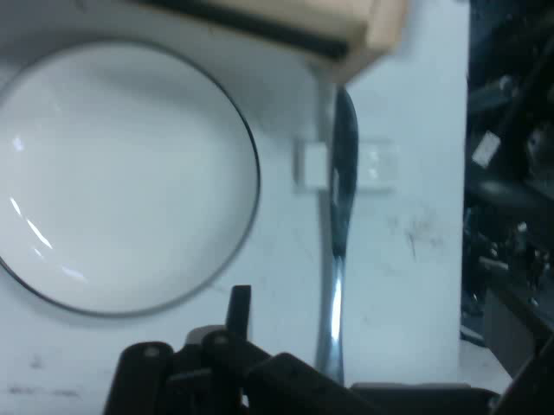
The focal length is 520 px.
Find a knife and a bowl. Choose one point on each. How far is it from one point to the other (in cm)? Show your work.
Knife: at (339, 243), depth ~ 37.5 cm
Bowl: at (113, 173), depth ~ 35.3 cm
Offset in the image plane ~ 16.2 cm
Depth offset = 37.5 - 35.3 = 2.2 cm
Straight-line distance = sqrt(offset in the image plane**2 + depth offset**2) = sqrt(16.2**2 + 2.2**2) = 16.3 cm
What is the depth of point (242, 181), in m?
0.36
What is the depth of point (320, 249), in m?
0.38
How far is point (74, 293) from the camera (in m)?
0.35
